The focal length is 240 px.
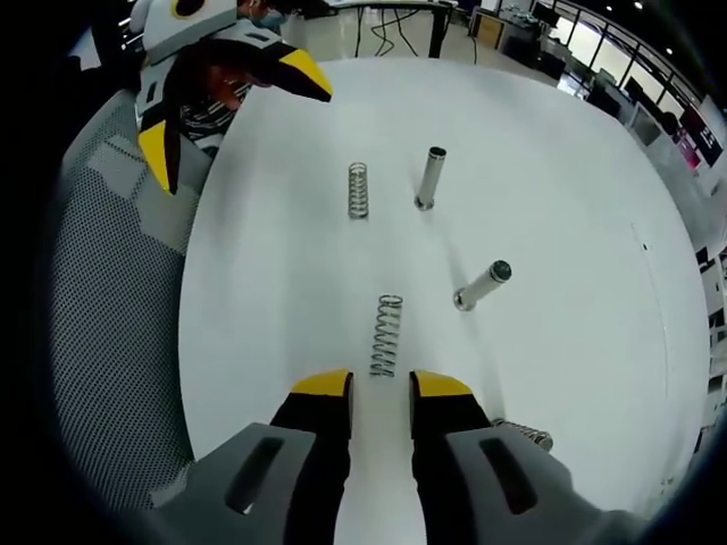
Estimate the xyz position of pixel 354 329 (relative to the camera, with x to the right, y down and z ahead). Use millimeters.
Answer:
(-12, 40, 155)

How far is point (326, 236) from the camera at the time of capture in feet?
0.60

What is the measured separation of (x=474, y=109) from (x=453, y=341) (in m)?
0.31

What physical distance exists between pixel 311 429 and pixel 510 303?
158 mm

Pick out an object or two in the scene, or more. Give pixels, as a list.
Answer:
- mesh chair [124,341]

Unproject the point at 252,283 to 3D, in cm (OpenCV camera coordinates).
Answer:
(-9.1, 1.0, 16.7)

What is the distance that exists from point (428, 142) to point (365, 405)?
248 millimetres

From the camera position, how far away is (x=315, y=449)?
0.06 meters

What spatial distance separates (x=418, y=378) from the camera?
96 millimetres

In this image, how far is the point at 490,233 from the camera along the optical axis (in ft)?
0.60

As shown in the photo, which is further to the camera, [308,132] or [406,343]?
[308,132]

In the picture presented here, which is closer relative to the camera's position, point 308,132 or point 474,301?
point 474,301

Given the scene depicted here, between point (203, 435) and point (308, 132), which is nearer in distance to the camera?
point (203, 435)

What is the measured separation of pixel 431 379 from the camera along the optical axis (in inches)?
3.62

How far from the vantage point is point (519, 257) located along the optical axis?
0.574 ft

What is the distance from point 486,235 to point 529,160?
0.15 m

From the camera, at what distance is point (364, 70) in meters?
0.31

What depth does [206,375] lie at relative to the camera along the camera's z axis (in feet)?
0.45
